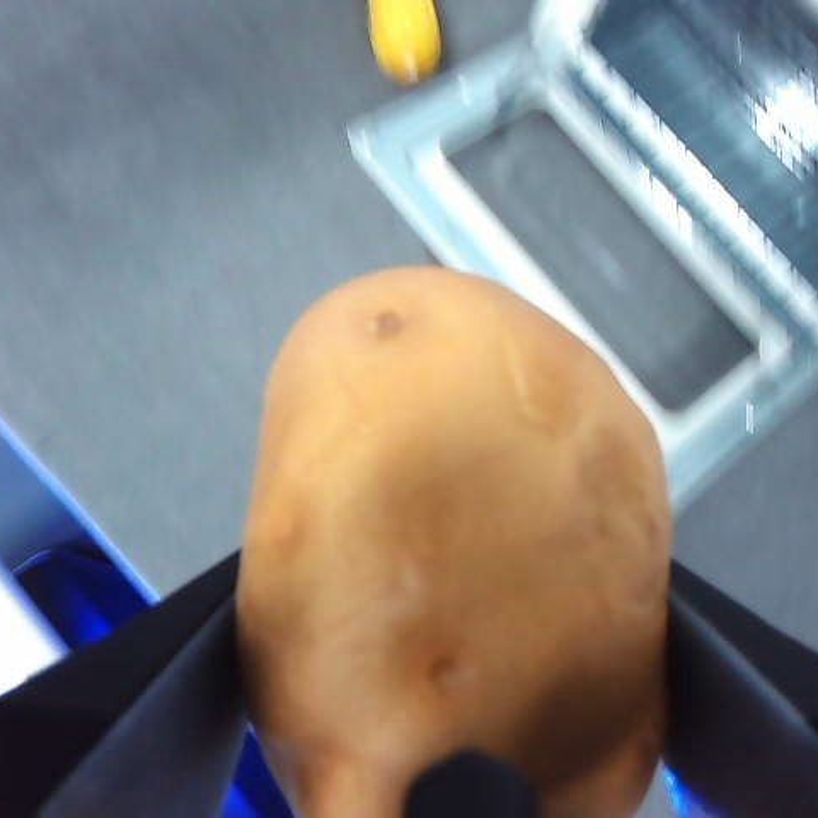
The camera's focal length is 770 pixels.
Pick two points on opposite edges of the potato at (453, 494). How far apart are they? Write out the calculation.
True span ≈ 5.8 cm
Edge pixels: (453, 271), (453, 752)
Span in pixels = 752 − 271 = 481 px
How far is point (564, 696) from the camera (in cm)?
8.3
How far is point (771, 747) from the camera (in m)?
0.09
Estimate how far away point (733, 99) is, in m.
0.53
